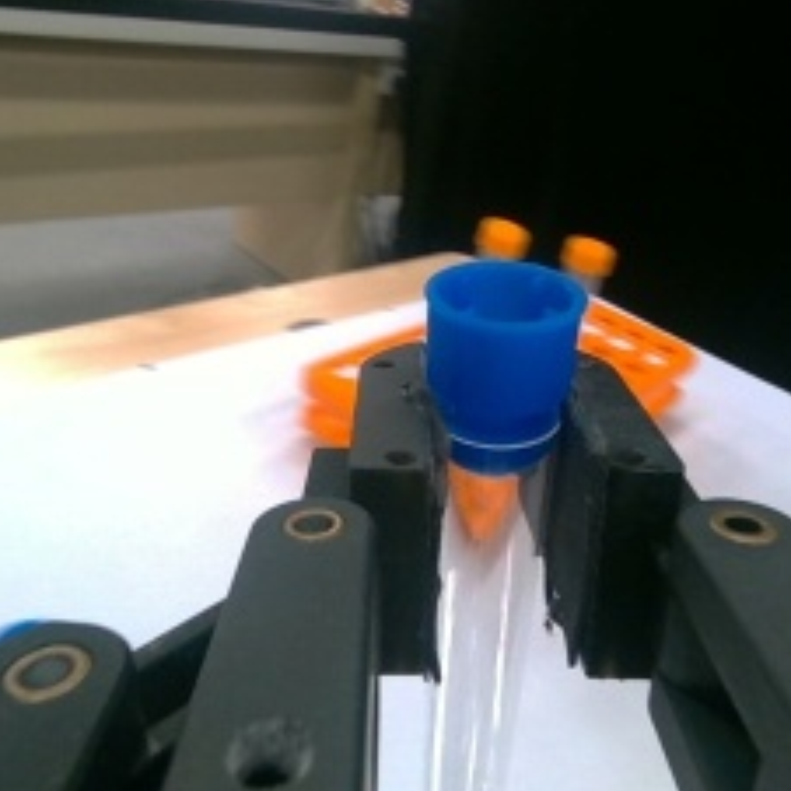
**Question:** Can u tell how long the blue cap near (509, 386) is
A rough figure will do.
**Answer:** 3 centimeters

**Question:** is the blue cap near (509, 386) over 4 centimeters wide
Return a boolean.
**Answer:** False

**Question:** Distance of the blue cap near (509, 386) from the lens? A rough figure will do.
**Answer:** 9 centimeters

